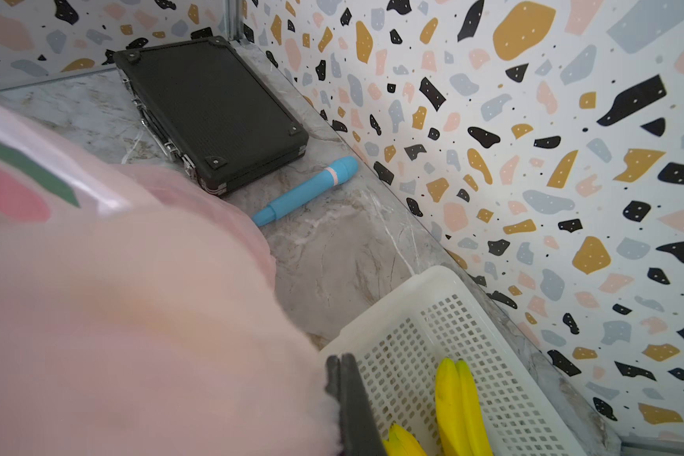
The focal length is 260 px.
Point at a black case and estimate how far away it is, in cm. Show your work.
Pixel: (214, 107)
Opposite edges: (151, 47), (265, 174)
Apparent size = √((265 − 151)² + (174 − 47)²) = 171 px
Real size ≈ 29.9 cm
Depth = focal length × real size / apparent size = 260 × 29.9 / 171 = 45.5 cm
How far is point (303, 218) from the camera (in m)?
0.482
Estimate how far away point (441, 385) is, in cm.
37.8
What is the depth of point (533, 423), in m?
0.356
